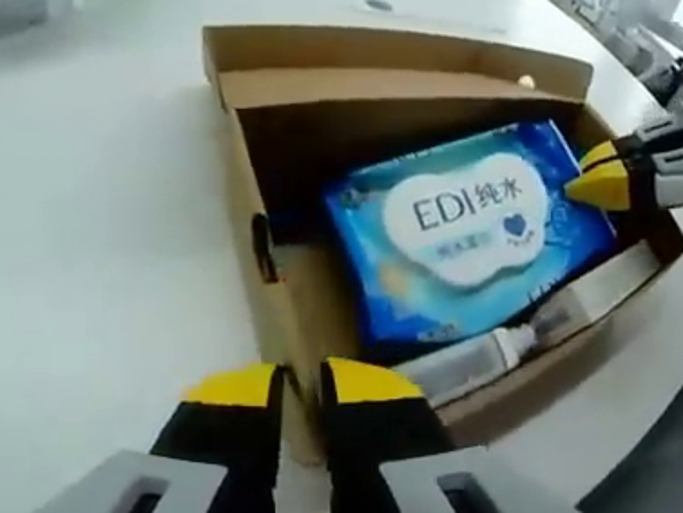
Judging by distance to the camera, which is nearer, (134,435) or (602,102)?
(134,435)

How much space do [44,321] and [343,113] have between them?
21.1 cm

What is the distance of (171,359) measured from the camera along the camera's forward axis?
187 mm

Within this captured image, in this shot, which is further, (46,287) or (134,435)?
(46,287)

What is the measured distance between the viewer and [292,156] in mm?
200

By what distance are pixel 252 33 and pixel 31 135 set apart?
8.30 inches

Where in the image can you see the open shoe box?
(336, 287)

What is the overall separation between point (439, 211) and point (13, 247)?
0.273 metres

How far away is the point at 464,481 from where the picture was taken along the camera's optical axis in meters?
0.058

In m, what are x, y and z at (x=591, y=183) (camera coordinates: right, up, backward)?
(0.162, 0.038, -0.205)

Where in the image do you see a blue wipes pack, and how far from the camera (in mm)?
(471, 223), 210 mm

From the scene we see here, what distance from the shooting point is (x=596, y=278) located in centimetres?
19.5

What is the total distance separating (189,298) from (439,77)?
29.5cm

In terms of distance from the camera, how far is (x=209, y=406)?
0.082 m

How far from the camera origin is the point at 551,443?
204 millimetres

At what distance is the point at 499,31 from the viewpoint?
51.9cm

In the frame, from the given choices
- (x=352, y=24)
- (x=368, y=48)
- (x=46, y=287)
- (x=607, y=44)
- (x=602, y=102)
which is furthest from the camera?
(x=607, y=44)

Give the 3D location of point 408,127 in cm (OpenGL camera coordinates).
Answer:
(4.1, 7.5, -21.5)

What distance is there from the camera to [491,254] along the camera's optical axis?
0.675 feet
